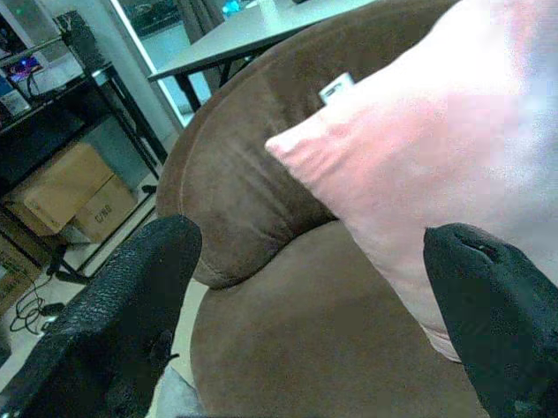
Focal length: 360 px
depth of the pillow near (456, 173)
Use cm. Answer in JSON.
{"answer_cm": 30.9}
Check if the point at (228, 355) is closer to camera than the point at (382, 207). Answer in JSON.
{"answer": false}
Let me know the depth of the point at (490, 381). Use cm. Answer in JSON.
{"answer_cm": 7.4}
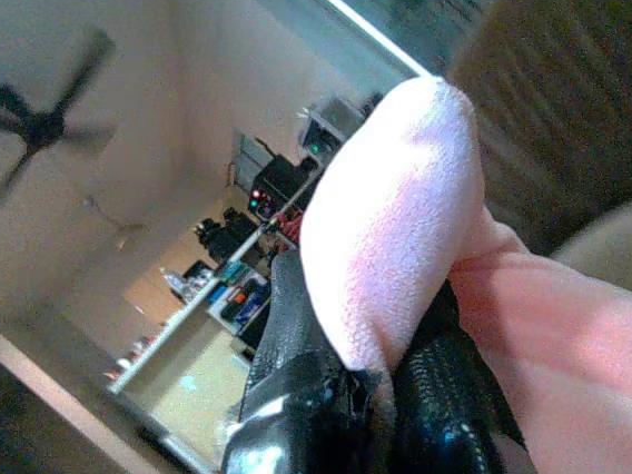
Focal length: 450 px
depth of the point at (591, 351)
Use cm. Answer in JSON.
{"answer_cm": 8.6}
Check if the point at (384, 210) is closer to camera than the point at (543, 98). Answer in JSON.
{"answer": true}
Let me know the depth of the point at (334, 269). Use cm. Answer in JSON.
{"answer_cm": 6.4}
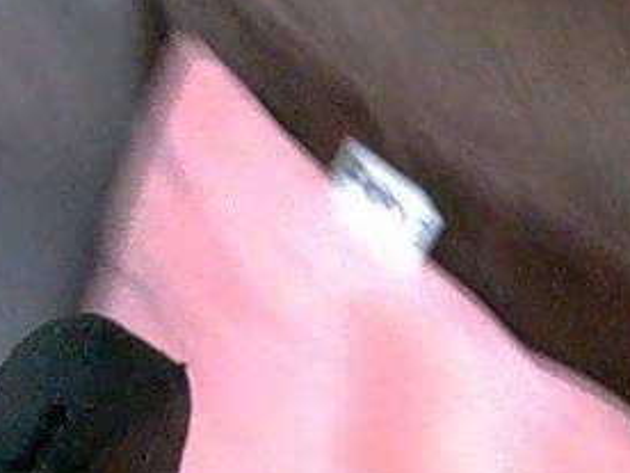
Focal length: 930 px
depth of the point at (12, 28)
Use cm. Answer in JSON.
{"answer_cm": 28.3}
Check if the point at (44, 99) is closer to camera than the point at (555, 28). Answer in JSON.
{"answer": false}
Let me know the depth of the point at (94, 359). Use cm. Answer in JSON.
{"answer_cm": 8.8}
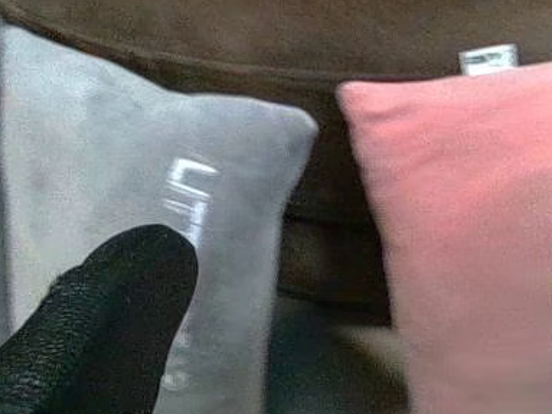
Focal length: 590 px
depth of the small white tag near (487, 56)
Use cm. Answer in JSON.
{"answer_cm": 34.5}
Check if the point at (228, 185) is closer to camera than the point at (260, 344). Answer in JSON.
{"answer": true}
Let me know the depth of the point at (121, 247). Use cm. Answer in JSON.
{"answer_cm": 8.7}
